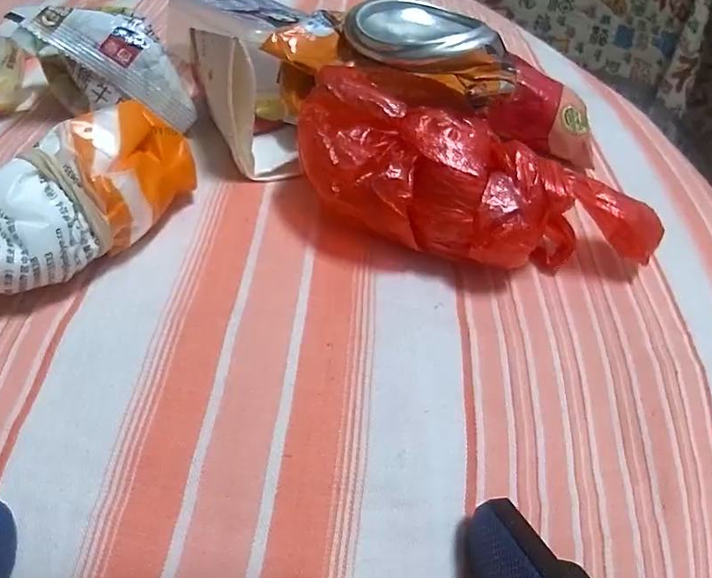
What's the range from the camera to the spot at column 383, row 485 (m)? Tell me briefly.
0.118 metres or so.
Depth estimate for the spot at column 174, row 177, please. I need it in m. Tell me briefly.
Looks like 0.165 metres.
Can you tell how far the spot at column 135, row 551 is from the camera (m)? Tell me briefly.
Roughly 0.098 metres.
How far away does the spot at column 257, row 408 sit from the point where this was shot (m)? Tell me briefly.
About 0.127 metres.
